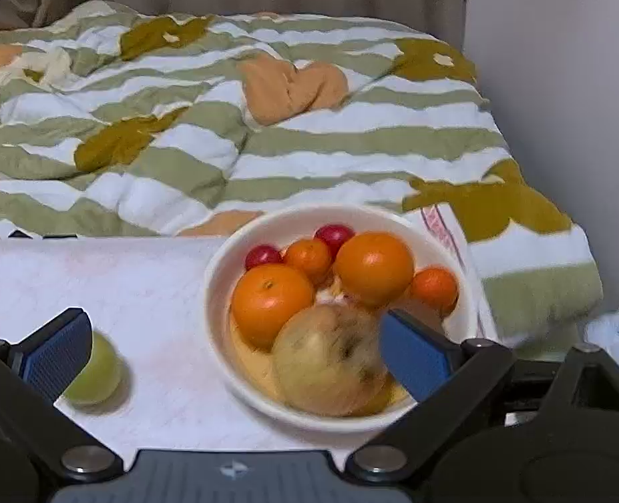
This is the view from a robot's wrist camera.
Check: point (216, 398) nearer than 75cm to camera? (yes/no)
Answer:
yes
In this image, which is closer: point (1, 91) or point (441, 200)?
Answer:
point (441, 200)
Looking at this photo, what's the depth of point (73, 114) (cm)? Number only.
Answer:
85.1
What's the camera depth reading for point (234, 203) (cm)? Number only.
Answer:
73.7
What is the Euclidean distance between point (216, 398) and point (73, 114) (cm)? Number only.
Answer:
74.0
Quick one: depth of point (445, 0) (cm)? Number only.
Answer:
124.9
